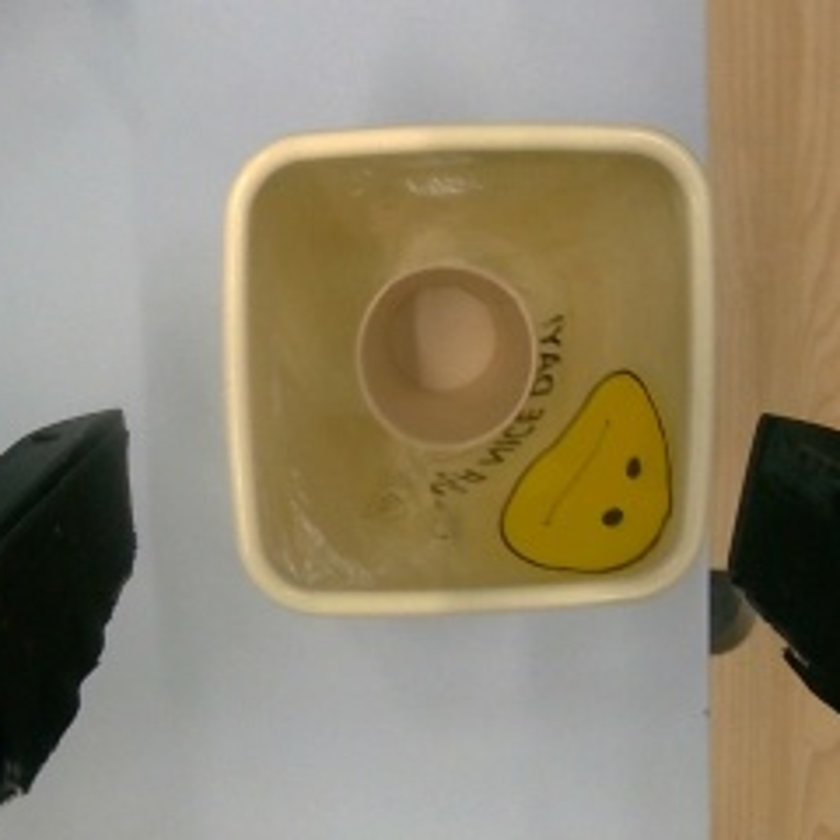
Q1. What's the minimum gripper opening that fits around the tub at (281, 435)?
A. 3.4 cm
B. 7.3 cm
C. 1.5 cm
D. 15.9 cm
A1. D

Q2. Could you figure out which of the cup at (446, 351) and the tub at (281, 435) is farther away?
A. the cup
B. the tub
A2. A

